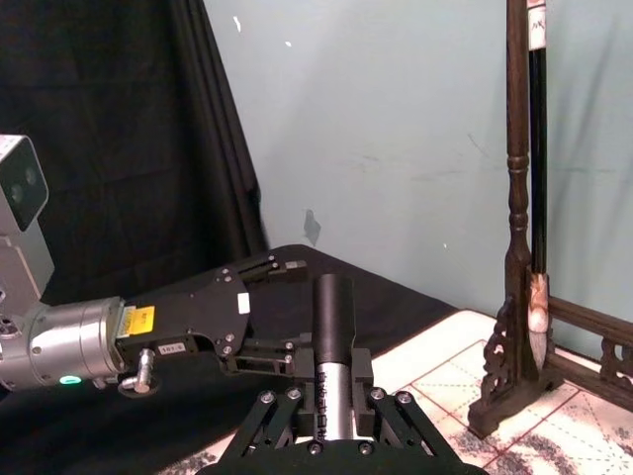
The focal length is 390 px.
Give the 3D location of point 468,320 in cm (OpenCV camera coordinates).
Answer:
(17.6, 9.5, 45.2)

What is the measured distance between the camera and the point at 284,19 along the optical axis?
61.0cm

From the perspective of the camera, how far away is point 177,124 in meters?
0.834

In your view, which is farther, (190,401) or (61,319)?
(190,401)

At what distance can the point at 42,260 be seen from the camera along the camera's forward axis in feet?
0.802

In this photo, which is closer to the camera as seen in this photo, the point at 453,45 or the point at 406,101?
the point at 453,45

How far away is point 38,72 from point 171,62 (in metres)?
0.239

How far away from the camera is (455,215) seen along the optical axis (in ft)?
1.495

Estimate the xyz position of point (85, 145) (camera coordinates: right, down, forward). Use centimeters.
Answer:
(-44.5, -17.8, 74.0)

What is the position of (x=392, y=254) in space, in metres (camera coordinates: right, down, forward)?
(0.110, 0.024, 0.572)

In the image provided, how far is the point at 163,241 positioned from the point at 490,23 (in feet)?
2.419

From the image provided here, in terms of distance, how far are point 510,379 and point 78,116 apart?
0.810 meters

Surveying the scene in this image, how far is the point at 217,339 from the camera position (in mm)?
272

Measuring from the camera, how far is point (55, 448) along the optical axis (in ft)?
1.161

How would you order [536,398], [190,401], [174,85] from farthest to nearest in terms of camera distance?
1. [174,85]
2. [190,401]
3. [536,398]

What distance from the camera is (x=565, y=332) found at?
1.215 feet

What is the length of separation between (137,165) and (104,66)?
193mm

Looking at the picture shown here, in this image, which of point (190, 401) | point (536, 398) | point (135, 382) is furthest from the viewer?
point (190, 401)

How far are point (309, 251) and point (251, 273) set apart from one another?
44.4 cm

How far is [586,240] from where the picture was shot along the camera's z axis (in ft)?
1.174

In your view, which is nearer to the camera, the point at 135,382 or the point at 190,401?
the point at 135,382

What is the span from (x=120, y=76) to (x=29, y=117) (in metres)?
0.177

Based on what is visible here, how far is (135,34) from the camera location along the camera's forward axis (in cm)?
75.8
